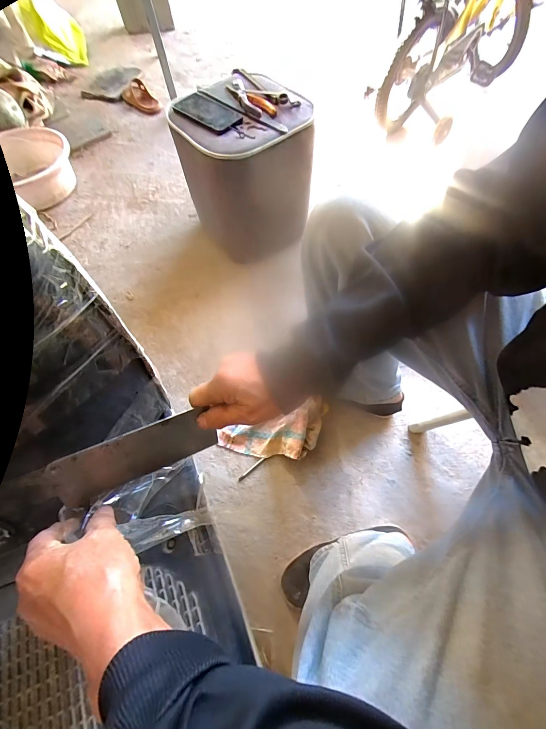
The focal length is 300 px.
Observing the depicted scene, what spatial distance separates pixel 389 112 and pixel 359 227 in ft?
3.715

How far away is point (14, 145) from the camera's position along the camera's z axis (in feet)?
2.937

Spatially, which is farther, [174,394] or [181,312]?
[181,312]

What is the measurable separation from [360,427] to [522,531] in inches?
16.16

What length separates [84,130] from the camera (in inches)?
41.51

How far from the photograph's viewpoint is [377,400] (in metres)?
0.628

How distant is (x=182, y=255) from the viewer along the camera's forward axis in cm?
88.7

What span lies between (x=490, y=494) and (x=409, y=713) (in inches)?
8.64

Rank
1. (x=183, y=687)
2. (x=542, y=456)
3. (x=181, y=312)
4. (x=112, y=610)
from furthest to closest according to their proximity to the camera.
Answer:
(x=181, y=312), (x=542, y=456), (x=112, y=610), (x=183, y=687)

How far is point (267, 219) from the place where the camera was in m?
0.768

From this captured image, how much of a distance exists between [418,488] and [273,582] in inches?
13.74

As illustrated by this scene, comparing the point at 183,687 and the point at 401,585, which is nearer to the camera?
the point at 183,687

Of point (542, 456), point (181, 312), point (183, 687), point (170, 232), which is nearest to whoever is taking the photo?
point (183, 687)

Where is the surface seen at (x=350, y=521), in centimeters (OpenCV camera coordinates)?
(15.6, 31.8, 60.0)

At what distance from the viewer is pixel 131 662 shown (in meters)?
0.168

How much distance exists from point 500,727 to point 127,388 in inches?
13.95

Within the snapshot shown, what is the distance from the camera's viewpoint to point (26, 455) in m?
0.247

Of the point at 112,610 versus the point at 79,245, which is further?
the point at 79,245

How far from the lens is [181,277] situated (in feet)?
2.839

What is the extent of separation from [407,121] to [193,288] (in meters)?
1.061

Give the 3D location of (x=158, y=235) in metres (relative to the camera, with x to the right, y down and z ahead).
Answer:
(-0.355, -0.400, 0.922)

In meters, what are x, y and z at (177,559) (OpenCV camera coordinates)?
(-0.099, 0.202, 0.308)

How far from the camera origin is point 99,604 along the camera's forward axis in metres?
0.190
